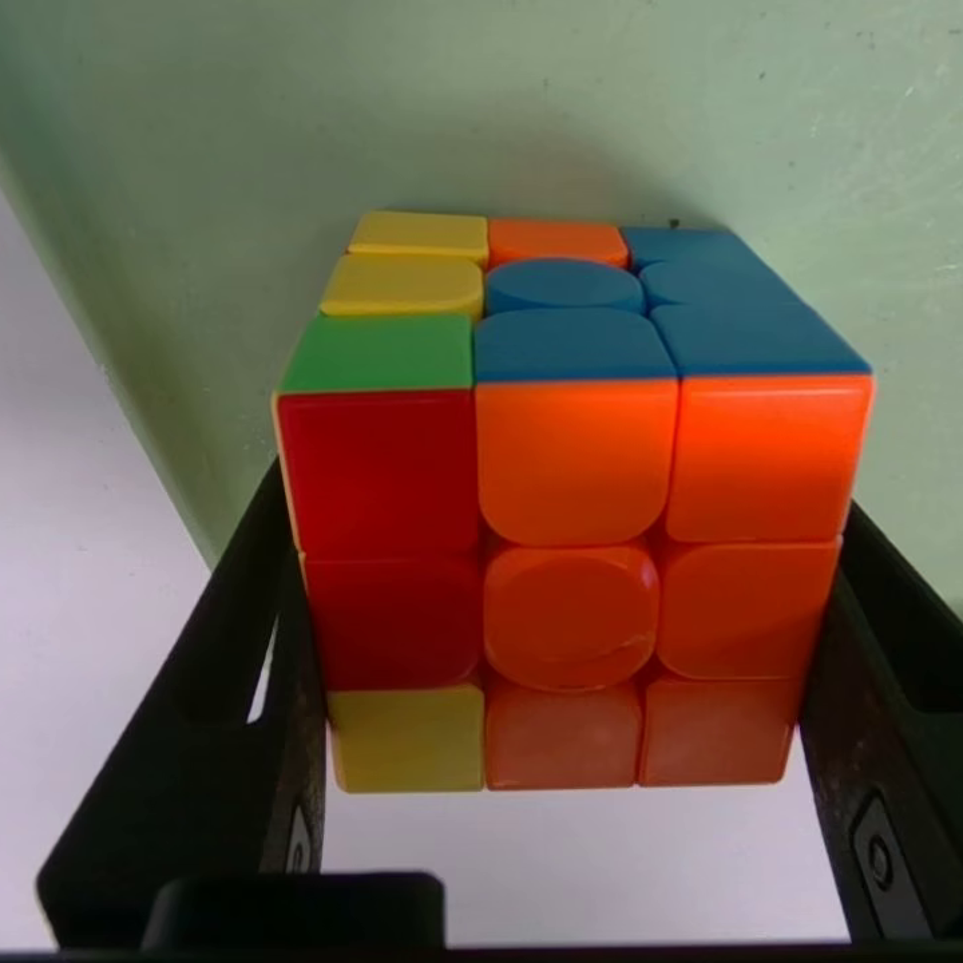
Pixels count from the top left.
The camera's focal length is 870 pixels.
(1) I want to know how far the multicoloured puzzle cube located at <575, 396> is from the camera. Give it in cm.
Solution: Approximately 8.7 centimetres.
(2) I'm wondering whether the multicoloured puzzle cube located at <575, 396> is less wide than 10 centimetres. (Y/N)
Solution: Y
